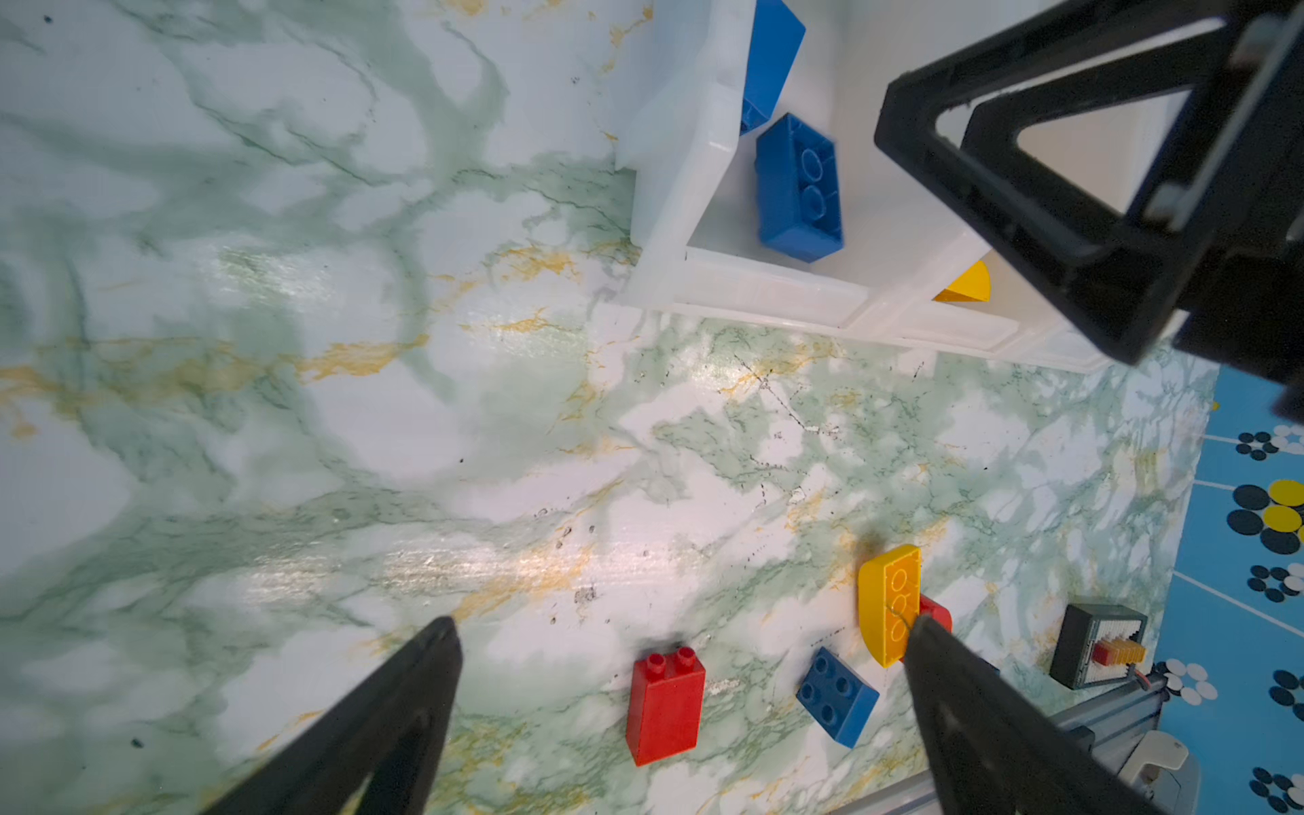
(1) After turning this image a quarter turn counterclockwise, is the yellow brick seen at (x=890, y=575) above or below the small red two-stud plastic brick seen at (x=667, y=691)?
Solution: Above.
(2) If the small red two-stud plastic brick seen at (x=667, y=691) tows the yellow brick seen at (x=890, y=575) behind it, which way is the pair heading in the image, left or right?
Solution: Left.
